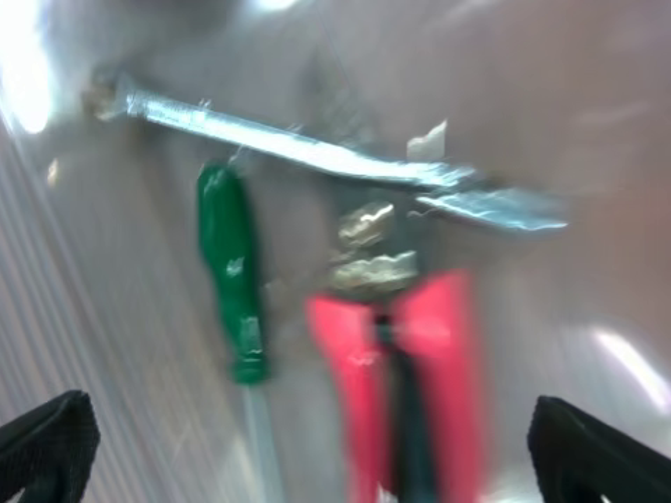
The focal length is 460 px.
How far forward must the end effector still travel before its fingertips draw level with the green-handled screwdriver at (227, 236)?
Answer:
6.8 centimetres
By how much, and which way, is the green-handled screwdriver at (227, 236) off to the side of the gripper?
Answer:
2.9 centimetres to the left
